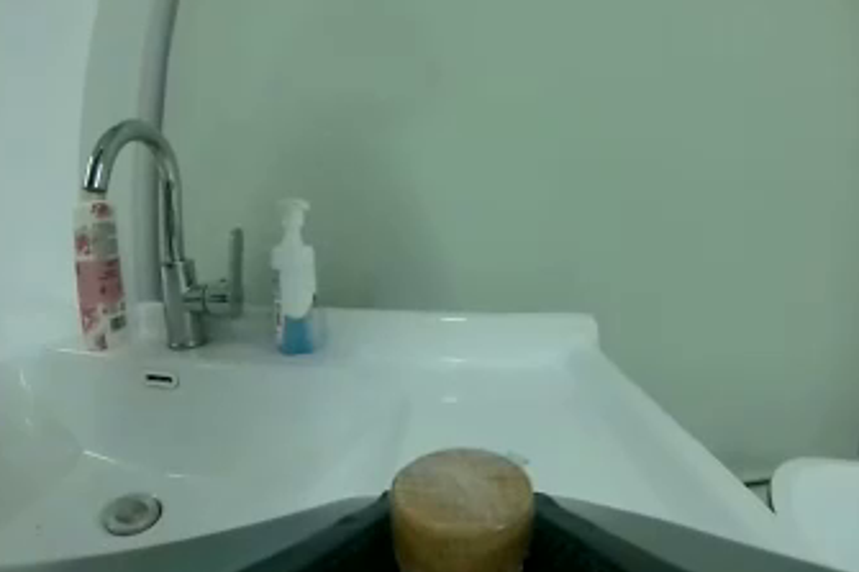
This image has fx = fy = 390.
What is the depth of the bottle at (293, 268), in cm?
42.0
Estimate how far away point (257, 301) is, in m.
0.626
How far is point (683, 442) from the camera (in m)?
0.255
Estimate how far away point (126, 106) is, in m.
0.524
